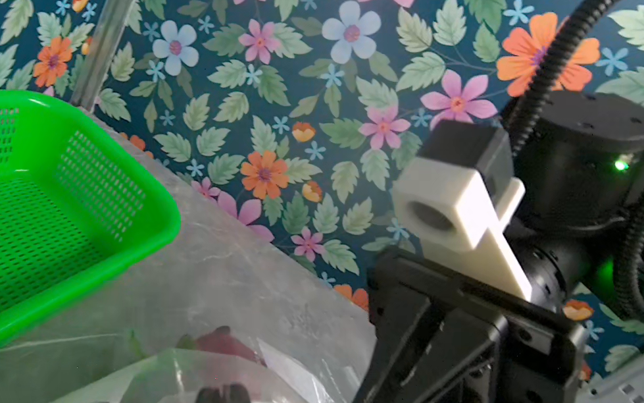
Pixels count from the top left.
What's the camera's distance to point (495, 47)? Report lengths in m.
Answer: 0.698 m.
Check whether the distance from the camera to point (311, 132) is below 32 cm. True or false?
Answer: False.
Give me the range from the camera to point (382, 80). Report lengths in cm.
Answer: 73.0 cm.
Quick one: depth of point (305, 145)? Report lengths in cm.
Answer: 78.2 cm.
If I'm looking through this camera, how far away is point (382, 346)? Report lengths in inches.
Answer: 8.8 in.
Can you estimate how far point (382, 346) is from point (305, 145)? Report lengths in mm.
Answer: 583 mm.
